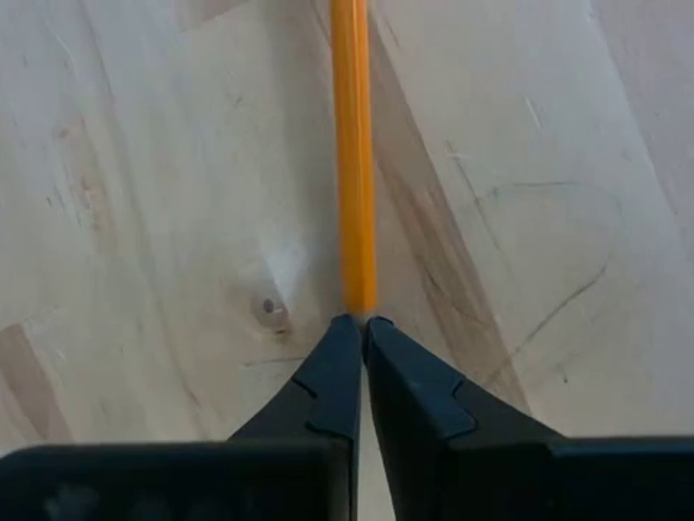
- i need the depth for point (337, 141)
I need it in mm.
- Close to 102mm.
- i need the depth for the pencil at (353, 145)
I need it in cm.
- Close to 10.0cm.
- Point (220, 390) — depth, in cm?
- Its depth is about 11.0cm.
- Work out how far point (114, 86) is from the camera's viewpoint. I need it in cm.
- Around 10.5cm.
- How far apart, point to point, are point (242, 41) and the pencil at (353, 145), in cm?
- Looks like 3.5cm.
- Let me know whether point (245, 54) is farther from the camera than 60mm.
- yes
